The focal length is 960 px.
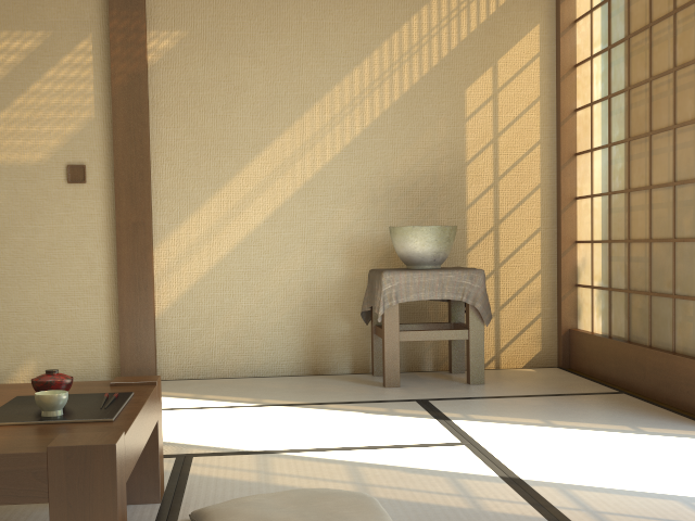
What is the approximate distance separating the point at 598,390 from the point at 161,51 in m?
2.95

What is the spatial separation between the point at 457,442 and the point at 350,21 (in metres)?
2.85

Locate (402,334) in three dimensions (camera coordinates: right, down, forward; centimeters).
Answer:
(28, 38, 487)

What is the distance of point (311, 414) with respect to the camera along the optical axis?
4.13 m

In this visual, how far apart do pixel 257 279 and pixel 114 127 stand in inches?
44.6

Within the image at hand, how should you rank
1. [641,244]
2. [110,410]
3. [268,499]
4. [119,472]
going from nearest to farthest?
[119,472] < [110,410] < [268,499] < [641,244]

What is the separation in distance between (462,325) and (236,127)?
5.45ft

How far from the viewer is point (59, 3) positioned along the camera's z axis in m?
5.30

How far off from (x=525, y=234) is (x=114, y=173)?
2338mm

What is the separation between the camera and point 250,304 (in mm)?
5424

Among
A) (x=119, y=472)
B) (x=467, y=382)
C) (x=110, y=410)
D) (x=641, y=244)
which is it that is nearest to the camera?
(x=119, y=472)

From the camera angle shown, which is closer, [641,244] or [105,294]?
[641,244]

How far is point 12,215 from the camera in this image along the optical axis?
5.29 meters

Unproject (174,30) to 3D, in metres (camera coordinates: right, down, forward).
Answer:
(-0.95, -1.26, 5.36)

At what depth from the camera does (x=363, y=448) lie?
3.40 meters

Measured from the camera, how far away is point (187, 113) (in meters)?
5.38

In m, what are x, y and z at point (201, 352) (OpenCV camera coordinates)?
(-0.82, 0.52, 5.40)

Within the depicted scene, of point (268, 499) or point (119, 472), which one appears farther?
point (268, 499)

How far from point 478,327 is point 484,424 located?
45.0 inches

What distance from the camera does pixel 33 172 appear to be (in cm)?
529

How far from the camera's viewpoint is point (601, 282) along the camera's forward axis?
517 centimetres

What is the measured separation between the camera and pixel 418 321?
5525mm

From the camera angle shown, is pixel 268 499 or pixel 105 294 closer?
pixel 268 499
